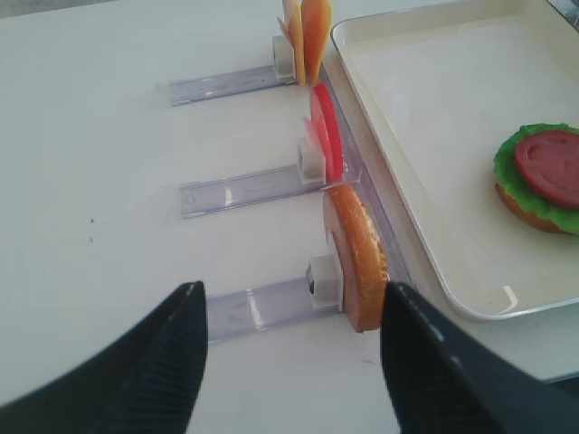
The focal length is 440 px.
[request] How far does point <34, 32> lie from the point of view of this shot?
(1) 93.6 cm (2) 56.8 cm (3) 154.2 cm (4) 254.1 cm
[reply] (2) 56.8 cm
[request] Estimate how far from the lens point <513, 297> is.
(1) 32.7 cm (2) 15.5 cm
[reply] (1) 32.7 cm
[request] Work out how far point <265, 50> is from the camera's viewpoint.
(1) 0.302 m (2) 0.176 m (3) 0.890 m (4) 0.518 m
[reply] (4) 0.518 m
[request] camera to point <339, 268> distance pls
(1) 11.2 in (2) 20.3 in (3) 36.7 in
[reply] (1) 11.2 in
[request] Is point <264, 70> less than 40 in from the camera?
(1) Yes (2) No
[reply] (1) Yes
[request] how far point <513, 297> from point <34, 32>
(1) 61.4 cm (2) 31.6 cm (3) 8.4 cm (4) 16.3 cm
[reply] (1) 61.4 cm
